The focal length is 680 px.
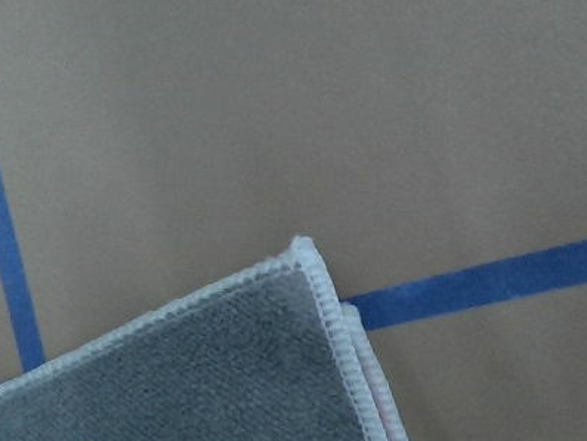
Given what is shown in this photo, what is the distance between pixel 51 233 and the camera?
8.75 inches

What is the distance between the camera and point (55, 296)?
22.1 centimetres

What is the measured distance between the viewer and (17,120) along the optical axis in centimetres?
22.8

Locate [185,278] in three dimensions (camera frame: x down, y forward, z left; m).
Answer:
(0.017, 0.202, 0.032)

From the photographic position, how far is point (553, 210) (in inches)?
6.38

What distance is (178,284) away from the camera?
204mm

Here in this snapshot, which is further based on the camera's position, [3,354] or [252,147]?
[3,354]

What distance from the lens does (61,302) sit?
220 mm

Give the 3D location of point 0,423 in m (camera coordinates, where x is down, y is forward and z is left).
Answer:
(0.062, 0.211, 0.090)

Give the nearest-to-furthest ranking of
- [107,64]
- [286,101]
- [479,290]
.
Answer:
1. [479,290]
2. [286,101]
3. [107,64]

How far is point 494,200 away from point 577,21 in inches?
1.82

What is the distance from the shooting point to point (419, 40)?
176 millimetres

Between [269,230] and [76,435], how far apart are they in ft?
0.27

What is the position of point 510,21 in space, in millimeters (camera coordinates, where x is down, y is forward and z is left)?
(-49, 167, -53)

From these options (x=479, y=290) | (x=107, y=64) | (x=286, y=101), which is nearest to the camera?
(x=479, y=290)

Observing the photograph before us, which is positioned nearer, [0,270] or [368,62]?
[368,62]

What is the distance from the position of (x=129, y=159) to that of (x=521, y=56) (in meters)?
0.12

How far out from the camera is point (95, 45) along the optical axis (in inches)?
8.51

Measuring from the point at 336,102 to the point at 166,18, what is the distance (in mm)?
60

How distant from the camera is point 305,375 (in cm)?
17.4

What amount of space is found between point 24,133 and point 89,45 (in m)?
0.04

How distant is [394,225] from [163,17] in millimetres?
93

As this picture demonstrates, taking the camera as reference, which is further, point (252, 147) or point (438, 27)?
point (252, 147)
